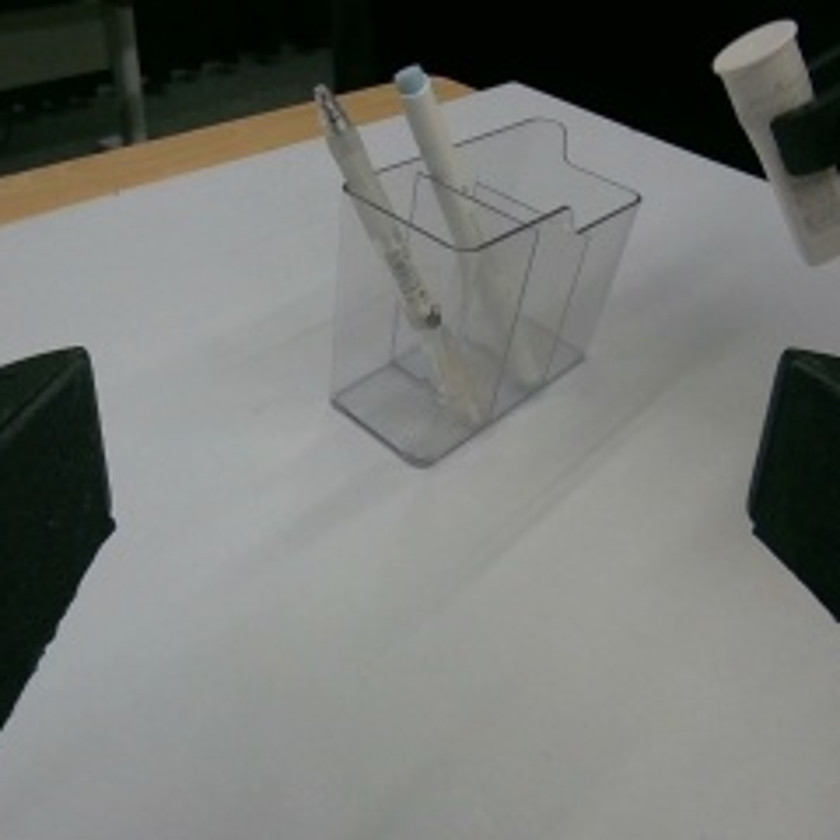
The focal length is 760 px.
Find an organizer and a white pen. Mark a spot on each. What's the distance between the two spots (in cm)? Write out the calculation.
Organizer: pixel (516, 288), depth: about 28.4 cm
White pen: pixel (344, 145), depth: about 26.3 cm
Offset in the image plane: about 7.8 cm
Depth offset = 28.4 - 26.3 = 2.1 cm
Distance = sqrt(offset in the image plane^2 + depth offset^2) = sqrt(7.8^2 + 2.1^2) = 8.1 cm
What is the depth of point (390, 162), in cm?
53.8
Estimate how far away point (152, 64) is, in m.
2.346
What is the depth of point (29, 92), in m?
2.103
